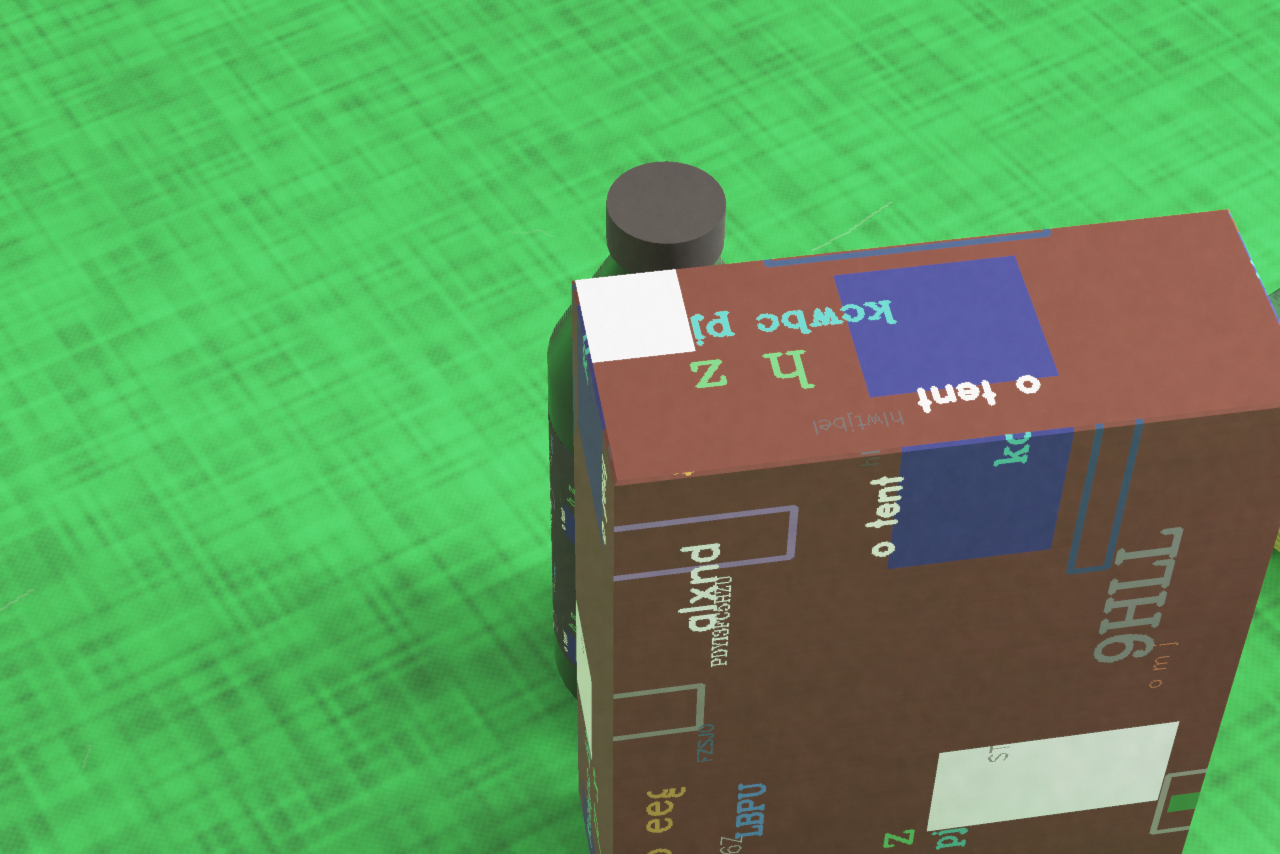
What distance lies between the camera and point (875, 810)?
2.203ft

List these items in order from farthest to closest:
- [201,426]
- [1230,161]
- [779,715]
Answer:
[1230,161], [201,426], [779,715]

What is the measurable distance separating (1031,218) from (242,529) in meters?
0.298

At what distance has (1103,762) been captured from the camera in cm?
67.2

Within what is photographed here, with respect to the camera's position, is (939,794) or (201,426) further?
(201,426)

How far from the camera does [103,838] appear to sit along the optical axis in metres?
0.743

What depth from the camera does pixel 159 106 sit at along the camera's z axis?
0.952 meters

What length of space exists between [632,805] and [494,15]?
422 millimetres

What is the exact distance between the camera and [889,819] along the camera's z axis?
2.217 ft

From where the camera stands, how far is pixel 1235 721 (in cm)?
77.4

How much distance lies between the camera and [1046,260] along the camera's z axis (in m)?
0.605

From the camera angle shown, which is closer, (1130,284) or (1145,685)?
(1130,284)

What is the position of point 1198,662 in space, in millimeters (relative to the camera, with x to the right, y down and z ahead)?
(138, 58, 645)

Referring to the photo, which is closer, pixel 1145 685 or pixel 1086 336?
pixel 1086 336

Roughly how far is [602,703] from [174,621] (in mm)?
199

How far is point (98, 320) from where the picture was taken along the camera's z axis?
87.9cm

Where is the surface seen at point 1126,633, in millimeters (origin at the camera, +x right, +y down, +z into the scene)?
(117, 50, 631)

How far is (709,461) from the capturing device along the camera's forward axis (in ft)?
1.848

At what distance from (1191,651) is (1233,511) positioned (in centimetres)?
5.3

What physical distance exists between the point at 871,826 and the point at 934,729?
0.042 m

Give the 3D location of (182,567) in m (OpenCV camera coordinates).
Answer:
(-0.141, 0.043, 0.809)

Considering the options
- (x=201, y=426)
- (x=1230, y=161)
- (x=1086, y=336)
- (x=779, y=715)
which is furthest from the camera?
(x=1230, y=161)

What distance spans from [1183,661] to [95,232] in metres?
0.435
